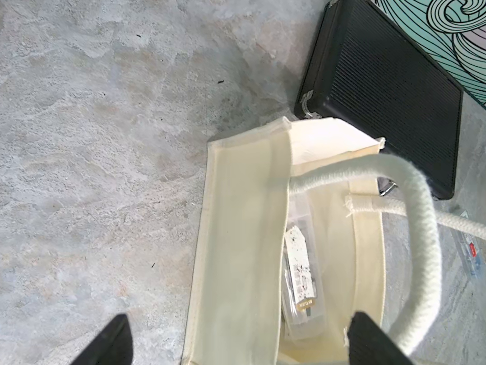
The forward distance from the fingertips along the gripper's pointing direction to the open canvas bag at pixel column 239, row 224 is 16.1 centimeters.
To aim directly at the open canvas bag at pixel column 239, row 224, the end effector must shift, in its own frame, down.
